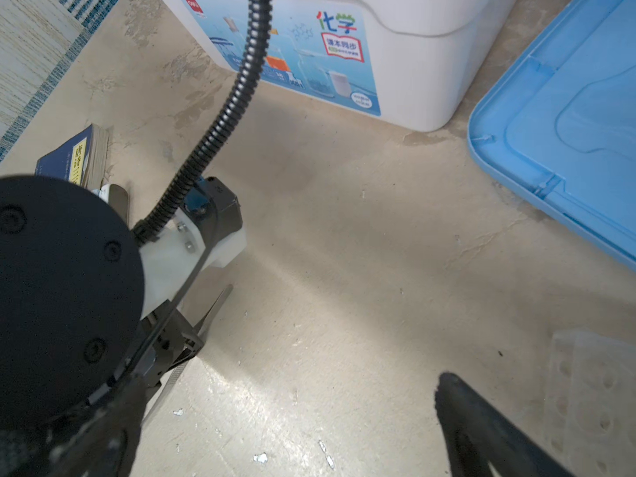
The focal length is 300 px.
Of pixel (526,32) and pixel (501,302), which lies nearer to the camera?
pixel (501,302)
Work out how far pixel (51,204) is from the camera's viewpoint. (in inches) Roughly is fine. Number only.
3
For this image, is pixel (427,284) less than 4.6 in away from the camera?
No.
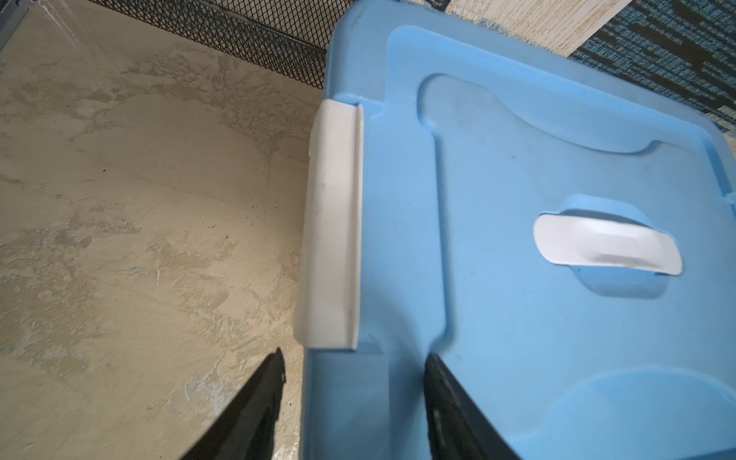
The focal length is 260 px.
Of the blue lid at (518,159) and pixel (361,297), which lies nearer to the camera?
pixel (361,297)
Work out how far pixel (150,230) is from the camera's viewpoint. (in inches) Roughly is fine. Number only.
9
For this image, is pixel (631,268) less than 3 in away from the camera?
No.
